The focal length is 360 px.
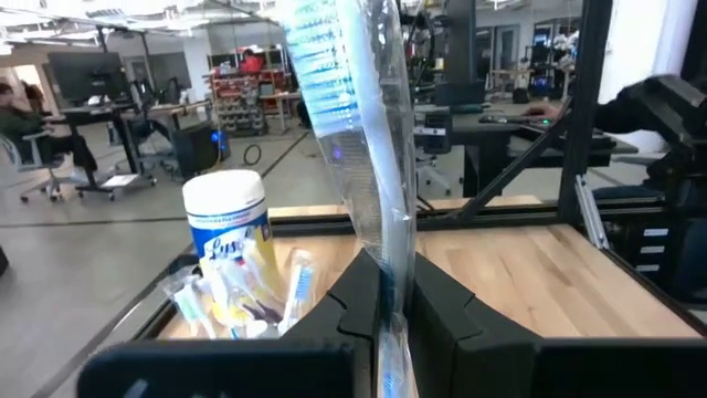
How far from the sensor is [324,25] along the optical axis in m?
0.09

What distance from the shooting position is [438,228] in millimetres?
797

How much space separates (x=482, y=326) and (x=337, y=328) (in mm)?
25

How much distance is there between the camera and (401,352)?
93 mm

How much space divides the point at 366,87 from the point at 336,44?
0.49 inches

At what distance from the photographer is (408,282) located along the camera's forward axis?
8.8 cm

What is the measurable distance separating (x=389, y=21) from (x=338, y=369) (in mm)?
84

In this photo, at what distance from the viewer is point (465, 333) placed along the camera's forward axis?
2.37 inches

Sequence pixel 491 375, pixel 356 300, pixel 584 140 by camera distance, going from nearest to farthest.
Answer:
pixel 491 375, pixel 356 300, pixel 584 140

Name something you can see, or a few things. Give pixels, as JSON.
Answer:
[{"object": "clear wrapper", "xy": [352, 132]}]

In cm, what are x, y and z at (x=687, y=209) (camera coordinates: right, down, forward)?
(69.2, 1.4, 74.0)

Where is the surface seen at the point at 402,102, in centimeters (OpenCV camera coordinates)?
(1.2, -2.6, 9.3)

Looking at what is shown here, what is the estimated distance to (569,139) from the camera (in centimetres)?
69.5

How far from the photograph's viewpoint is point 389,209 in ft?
0.30

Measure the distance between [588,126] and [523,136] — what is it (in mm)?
463

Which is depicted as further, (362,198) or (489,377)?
(362,198)

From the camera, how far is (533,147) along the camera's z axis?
0.73 m

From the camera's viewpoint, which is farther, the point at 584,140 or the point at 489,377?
the point at 584,140
